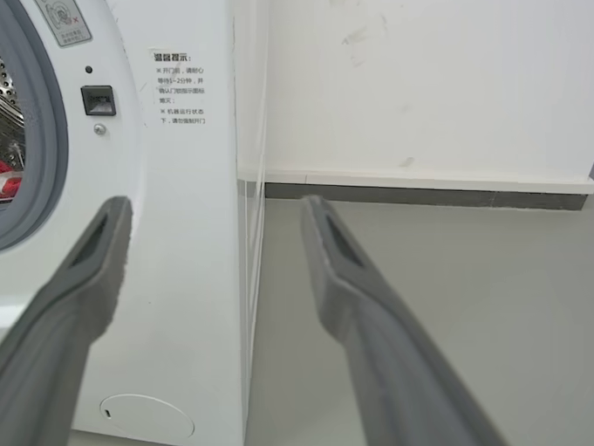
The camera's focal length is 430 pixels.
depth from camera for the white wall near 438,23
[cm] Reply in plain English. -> Measured from the camera, the white wall near 438,23 is 79.1 cm away.
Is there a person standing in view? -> No, nobody can be seen in the photo.
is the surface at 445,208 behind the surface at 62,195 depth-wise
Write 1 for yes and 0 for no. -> 1
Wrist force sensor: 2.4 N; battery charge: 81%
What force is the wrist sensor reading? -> The wrist force sensor reads 2.4 N.
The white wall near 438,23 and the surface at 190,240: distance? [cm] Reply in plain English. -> From the white wall near 438,23 to the surface at 190,240 it is 67.5 cm.
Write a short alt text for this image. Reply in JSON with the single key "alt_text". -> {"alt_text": "Two grey gripper fingers in front of an open white washing machine beside a pale wall"}
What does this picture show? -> A robot gripper's two grey fingers are held in front of a white front-loading washing machine that stands on a grey floor near a white wall.
